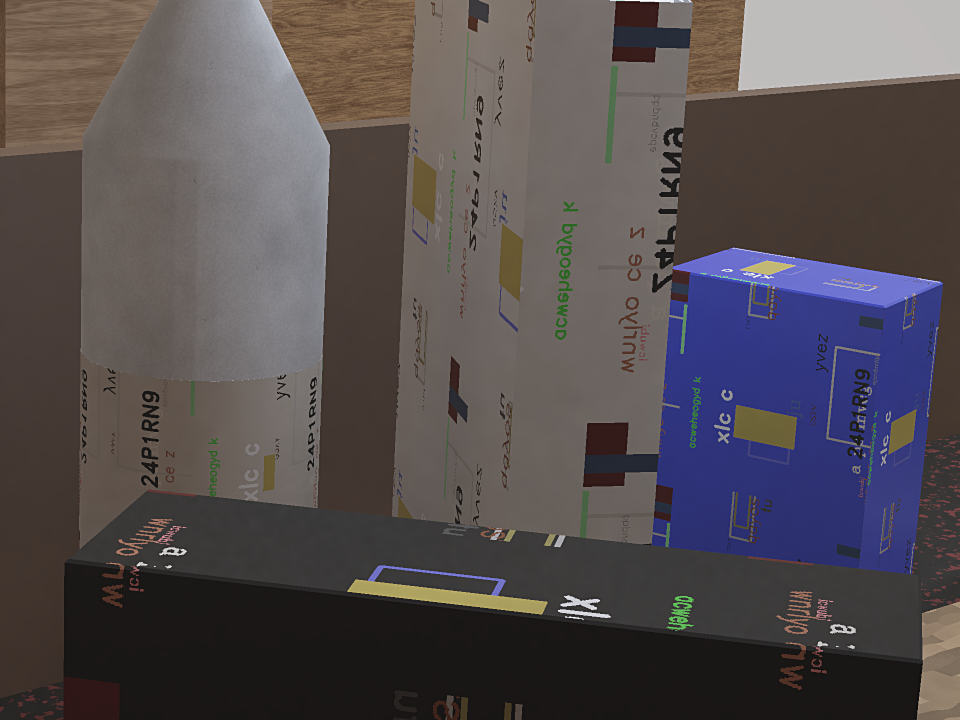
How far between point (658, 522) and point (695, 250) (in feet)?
1.407

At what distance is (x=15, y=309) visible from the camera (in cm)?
99.1

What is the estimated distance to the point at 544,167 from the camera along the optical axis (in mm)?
735

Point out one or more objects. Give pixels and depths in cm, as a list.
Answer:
- box [795, 410]: 87.5 cm

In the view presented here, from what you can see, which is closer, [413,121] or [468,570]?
[468,570]

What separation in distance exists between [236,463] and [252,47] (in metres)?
0.145

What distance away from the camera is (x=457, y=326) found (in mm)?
835

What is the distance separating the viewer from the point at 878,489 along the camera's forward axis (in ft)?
2.874

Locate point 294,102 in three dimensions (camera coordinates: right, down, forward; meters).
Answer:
(-0.065, -0.090, 0.761)

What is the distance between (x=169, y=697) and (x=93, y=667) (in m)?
0.020

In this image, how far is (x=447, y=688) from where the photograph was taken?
518 millimetres

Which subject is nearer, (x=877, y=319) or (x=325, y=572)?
(x=325, y=572)

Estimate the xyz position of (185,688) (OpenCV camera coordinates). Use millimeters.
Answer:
(-72, 80, 531)

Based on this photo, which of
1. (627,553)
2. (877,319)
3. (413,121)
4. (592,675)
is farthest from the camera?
(413,121)

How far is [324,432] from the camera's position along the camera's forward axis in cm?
114.1

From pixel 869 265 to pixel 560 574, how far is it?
953mm

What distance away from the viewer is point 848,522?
871 mm

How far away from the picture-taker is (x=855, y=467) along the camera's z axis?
0.865 meters
